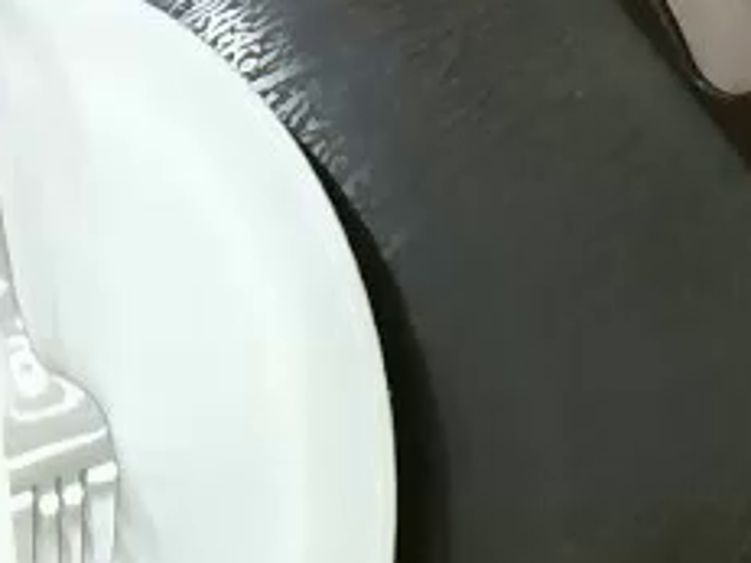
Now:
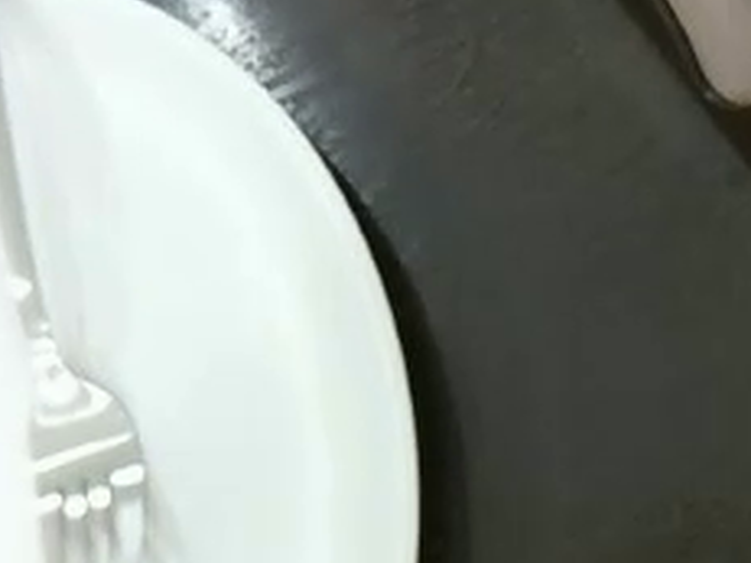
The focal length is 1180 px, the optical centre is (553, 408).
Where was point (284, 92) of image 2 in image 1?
[265, 83]
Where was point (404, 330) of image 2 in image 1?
[384, 325]
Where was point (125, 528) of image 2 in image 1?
[97, 527]
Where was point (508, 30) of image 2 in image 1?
[496, 21]
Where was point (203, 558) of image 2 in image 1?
[178, 559]
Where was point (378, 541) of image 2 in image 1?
[356, 543]
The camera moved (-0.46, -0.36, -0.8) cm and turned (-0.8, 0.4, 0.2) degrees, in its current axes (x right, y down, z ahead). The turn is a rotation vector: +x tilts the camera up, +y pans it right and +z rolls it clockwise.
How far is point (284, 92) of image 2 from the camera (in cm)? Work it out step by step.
Same point in image 1: (265, 83)
Lens distortion: too large to triangulate
Estimated depth ≈ 26.6 cm
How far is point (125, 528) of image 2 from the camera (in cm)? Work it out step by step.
Same point in image 1: (97, 527)
Lens distortion: too large to triangulate
Estimated depth ≈ 25.5 cm
